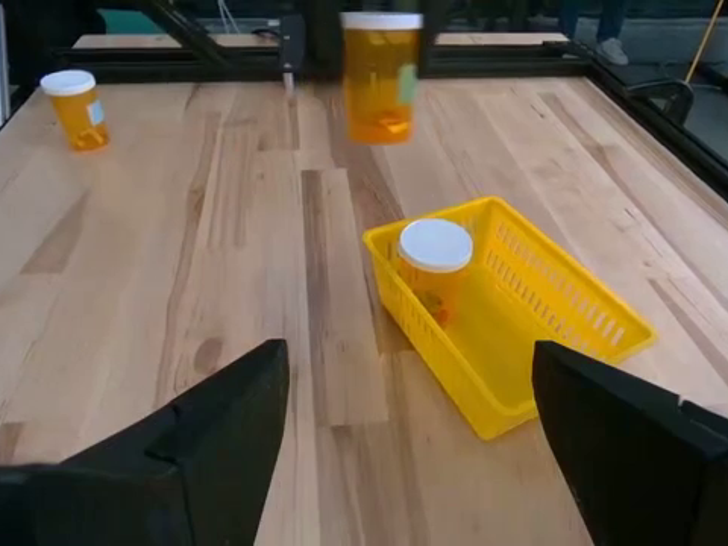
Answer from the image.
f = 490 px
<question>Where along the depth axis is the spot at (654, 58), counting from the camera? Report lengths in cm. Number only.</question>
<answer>311.8</answer>
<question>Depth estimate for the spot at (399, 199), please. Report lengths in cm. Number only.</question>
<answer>45.6</answer>
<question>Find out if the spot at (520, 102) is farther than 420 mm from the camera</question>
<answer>yes</answer>
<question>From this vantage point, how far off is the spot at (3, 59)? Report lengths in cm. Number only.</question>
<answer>55.1</answer>
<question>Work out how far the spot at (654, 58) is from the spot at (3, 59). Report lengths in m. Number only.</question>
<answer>3.613</answer>
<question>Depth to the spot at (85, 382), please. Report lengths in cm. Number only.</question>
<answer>30.2</answer>
